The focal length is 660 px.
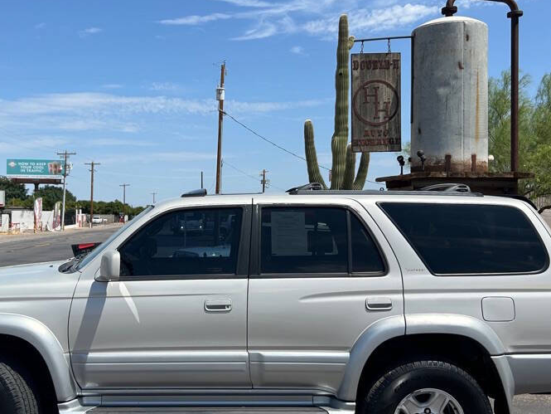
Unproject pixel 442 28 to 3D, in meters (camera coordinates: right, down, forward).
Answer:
(2.39, -2.56, 9.79)

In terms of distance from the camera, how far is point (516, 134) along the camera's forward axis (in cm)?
1054

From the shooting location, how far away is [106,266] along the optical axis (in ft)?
13.4

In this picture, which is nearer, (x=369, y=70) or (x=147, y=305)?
(x=147, y=305)

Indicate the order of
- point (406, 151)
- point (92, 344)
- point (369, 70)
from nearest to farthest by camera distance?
point (92, 344)
point (369, 70)
point (406, 151)

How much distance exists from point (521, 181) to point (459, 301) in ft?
59.0

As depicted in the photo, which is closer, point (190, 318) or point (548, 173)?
point (190, 318)

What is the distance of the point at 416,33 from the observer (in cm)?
1013

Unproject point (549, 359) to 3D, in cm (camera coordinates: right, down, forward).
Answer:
(172, 96, 436)

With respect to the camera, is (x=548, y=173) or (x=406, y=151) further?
(x=406, y=151)

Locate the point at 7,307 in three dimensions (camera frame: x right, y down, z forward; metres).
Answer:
(-1.72, 0.64, 4.12)

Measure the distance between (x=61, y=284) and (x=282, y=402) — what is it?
63.4 inches

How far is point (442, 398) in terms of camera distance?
14.3ft

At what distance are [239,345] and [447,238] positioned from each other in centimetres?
156

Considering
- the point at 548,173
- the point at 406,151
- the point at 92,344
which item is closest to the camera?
the point at 92,344

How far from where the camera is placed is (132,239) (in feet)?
14.4

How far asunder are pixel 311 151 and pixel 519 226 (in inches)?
419

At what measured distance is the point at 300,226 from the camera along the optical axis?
4.51 m

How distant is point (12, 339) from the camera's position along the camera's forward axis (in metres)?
4.23

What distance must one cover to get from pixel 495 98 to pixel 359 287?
2359cm

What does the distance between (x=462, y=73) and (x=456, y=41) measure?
0.45 m

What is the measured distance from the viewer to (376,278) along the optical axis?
14.3 ft

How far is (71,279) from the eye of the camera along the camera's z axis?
424 cm
